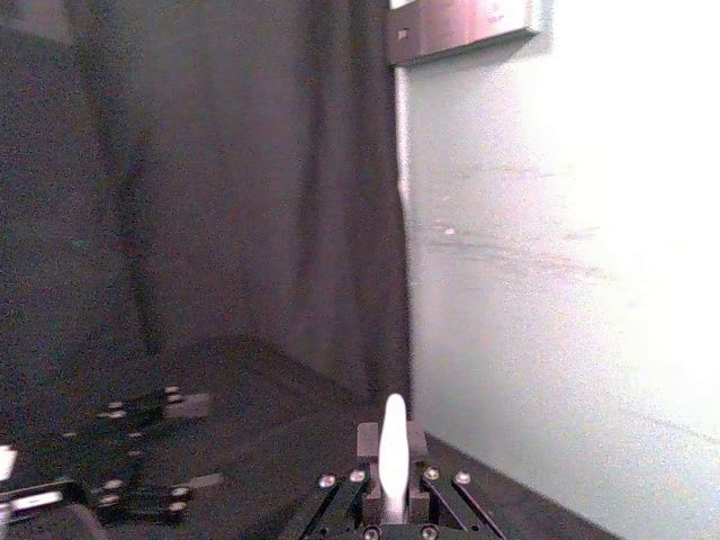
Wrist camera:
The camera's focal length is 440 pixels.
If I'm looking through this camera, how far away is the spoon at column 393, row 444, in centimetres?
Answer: 14.2
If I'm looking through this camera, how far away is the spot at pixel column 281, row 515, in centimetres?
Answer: 40.6
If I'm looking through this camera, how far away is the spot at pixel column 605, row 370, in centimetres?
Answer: 64.7
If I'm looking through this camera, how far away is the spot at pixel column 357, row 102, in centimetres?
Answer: 80.5
